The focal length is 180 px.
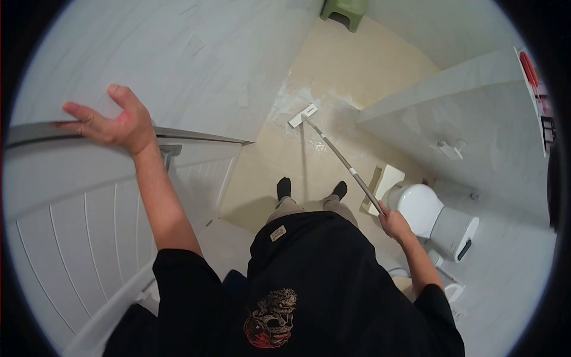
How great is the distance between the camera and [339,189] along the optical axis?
4.431 ft

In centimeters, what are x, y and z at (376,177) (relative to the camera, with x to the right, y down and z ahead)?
(71.7, -7.5, 126.6)

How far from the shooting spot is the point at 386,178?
115.2cm

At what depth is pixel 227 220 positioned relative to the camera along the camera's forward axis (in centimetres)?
147.4

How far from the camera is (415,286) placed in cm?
33.0

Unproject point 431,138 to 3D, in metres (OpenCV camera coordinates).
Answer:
(1.195, -0.387, 1.066)

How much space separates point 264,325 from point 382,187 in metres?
1.257

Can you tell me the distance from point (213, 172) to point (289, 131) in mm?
622

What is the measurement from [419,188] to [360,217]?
21.29 inches

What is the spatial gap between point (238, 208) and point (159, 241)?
3.861 feet

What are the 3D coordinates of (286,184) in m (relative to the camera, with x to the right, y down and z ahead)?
(0.024, -0.021, 1.383)

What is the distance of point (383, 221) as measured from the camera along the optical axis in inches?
20.01

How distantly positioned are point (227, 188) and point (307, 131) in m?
0.741

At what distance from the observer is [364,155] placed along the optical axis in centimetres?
130.6

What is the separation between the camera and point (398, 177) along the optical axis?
1117mm

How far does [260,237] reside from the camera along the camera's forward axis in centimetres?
53.9

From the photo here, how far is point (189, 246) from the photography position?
296 mm
